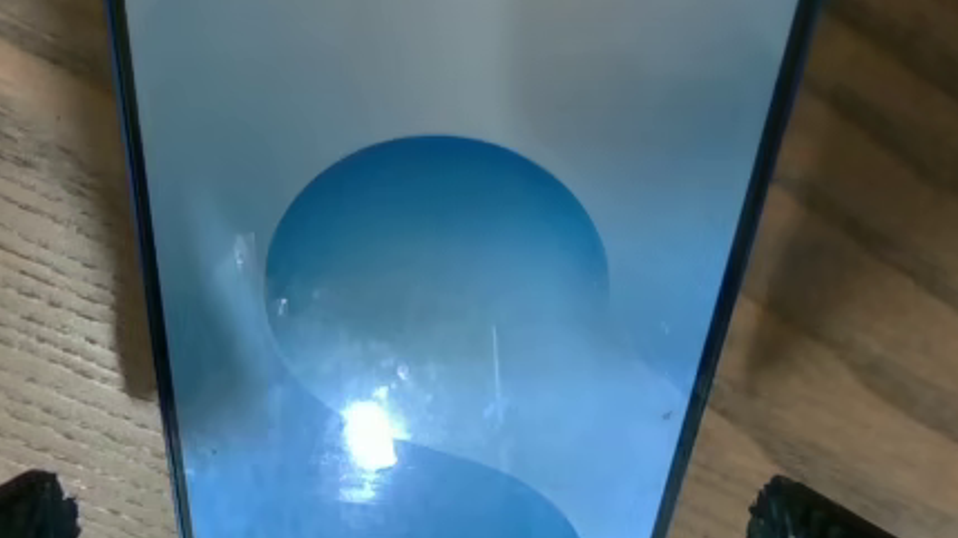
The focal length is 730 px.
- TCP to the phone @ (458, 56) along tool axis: 11mm
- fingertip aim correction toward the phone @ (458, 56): 6mm right, 57mm up
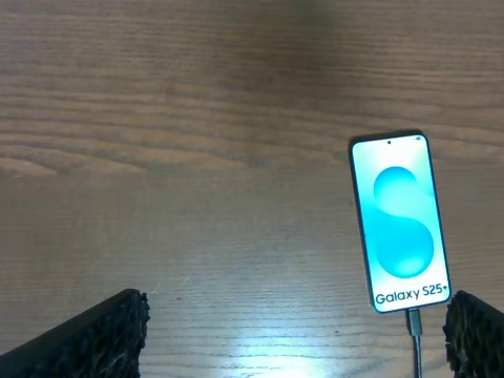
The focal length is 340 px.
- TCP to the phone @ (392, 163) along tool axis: 221mm
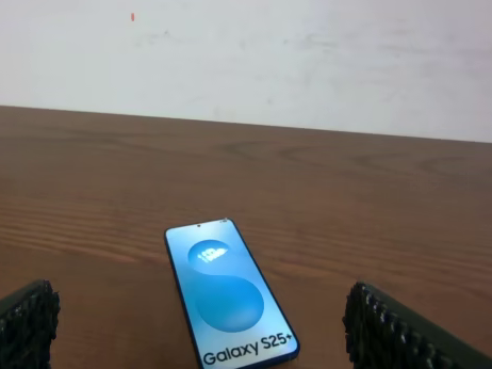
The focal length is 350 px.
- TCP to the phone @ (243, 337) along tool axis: 107mm
